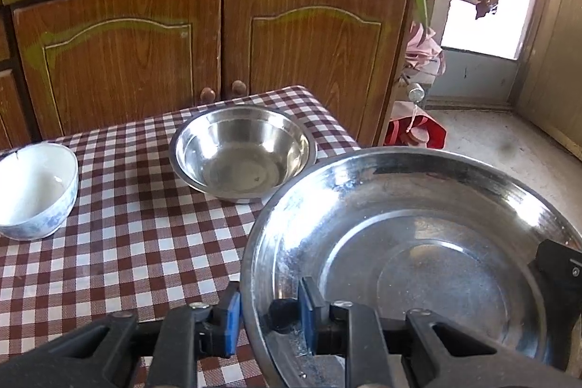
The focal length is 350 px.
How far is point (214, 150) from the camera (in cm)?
44.2
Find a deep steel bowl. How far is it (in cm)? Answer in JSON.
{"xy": [243, 153], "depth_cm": 44.5}
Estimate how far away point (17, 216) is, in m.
0.336
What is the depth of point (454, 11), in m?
1.318
